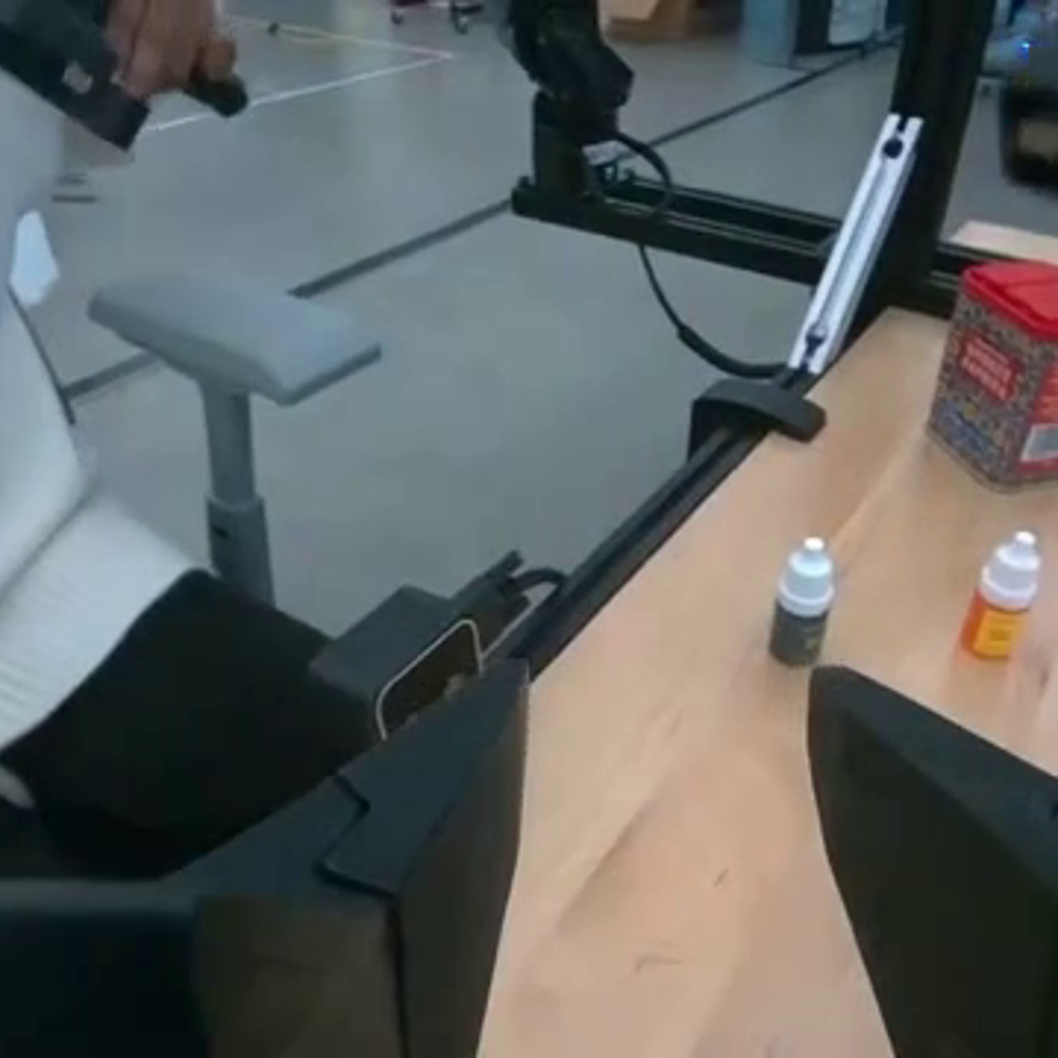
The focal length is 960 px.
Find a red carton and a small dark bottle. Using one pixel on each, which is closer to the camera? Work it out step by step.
Red carton: pixel (1027, 318), depth ≈ 38.5 cm
Small dark bottle: pixel (803, 592), depth ≈ 31.7 cm
Comparison: 31.7 < 38.5
Closer to the camera: small dark bottle
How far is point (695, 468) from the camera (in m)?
0.43
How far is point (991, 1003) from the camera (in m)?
0.07
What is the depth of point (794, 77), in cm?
428.7
